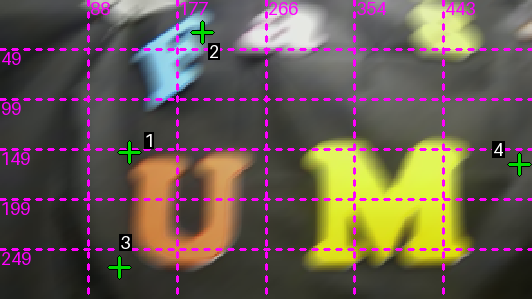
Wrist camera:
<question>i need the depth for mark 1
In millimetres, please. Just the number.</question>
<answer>657</answer>
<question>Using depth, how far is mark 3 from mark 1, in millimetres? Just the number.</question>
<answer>320</answer>
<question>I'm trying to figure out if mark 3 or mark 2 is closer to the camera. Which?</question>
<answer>mark 3</answer>
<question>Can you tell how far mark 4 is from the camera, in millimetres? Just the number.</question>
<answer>488</answer>
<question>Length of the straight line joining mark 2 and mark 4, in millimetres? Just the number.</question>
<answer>937</answer>
